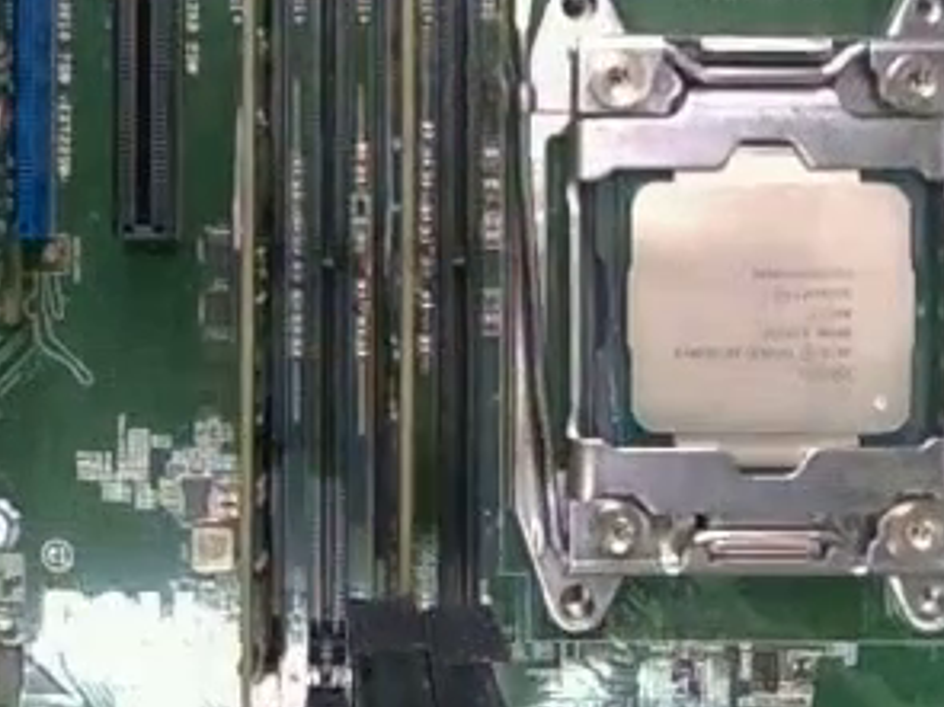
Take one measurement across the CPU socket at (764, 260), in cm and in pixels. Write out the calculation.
True size ≈ 8.3 cm
Endpoints: (764, 39), (764, 574)
Apparent size = 574 − 39 = 535 px
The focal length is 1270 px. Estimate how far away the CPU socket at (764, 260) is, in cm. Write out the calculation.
Distance = focal length × true size / apparent size = 1270 × 8.3 / 535 = 19.7 cm
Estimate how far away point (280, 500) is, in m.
0.199
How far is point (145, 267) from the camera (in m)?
0.202
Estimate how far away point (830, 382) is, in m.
0.193
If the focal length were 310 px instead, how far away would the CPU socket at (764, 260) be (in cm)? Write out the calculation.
Distance = focal length × true size / apparent size = 310 × 8.3 / 535 = 4.8 cm
